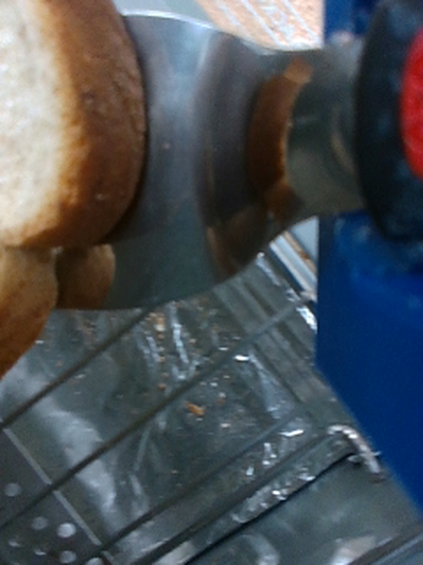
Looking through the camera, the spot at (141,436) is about 7 inches away.
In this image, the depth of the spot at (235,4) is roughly 8 inches.
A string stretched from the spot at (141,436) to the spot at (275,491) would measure 2 inches.
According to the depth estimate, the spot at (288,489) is 7 inches from the camera.
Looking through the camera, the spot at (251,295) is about 6 inches away.
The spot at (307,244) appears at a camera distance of 7 inches.
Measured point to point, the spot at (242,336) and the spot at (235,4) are 5 inches apart.
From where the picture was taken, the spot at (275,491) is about 7 inches away.
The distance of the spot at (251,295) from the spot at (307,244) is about 1 inch.
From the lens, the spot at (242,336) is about 7 inches away.
